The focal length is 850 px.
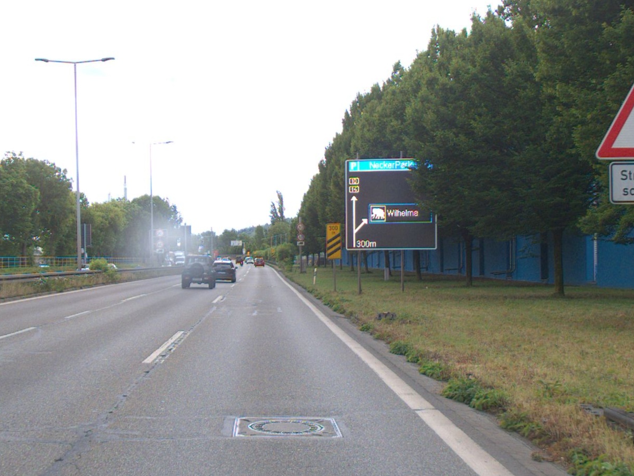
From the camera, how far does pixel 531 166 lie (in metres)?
26.6

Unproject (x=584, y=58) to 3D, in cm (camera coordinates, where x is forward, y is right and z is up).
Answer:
(1690, 522, 335)

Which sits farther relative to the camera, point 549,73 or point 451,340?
point 549,73

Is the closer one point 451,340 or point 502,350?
point 502,350

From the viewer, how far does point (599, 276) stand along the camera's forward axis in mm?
39526

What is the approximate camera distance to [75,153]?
145ft

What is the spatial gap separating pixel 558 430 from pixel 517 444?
1.49 ft

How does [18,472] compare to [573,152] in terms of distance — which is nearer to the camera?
[18,472]

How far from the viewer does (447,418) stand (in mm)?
8324

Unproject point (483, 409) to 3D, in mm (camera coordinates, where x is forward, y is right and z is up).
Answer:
(9108, 1779, -1747)

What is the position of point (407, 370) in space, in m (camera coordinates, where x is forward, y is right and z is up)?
(11.95, 1.28, -1.78)

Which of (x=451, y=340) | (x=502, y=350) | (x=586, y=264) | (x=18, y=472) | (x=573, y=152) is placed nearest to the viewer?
(x=18, y=472)

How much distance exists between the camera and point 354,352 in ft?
46.9

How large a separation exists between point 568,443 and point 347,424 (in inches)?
81.7

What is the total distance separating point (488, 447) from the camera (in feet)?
23.3

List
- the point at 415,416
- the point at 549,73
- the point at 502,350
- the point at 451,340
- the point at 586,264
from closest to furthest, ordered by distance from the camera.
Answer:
the point at 415,416
the point at 502,350
the point at 451,340
the point at 549,73
the point at 586,264

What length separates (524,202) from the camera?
89.3 ft

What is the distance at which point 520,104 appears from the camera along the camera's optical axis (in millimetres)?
26865

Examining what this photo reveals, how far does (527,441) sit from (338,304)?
20.2 meters

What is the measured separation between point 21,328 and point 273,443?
12233mm

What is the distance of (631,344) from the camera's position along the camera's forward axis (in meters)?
13.3

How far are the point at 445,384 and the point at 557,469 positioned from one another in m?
4.10

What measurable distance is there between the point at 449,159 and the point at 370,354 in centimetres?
1607
